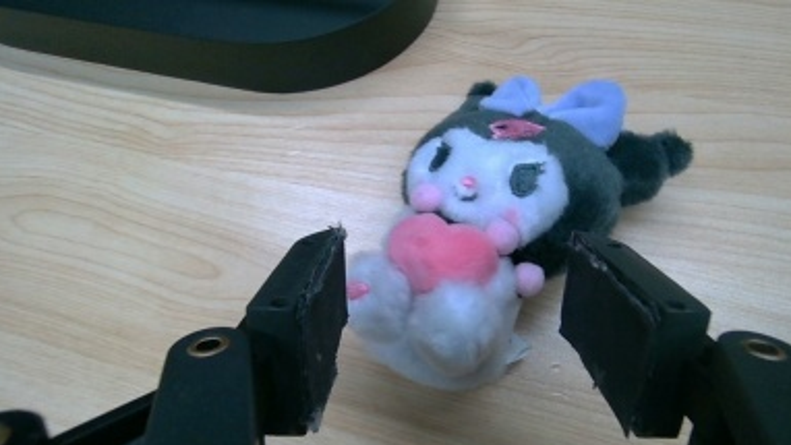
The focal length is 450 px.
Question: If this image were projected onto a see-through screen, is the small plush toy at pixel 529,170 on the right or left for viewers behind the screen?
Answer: Left

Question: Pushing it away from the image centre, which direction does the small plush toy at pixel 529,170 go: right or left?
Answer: Right

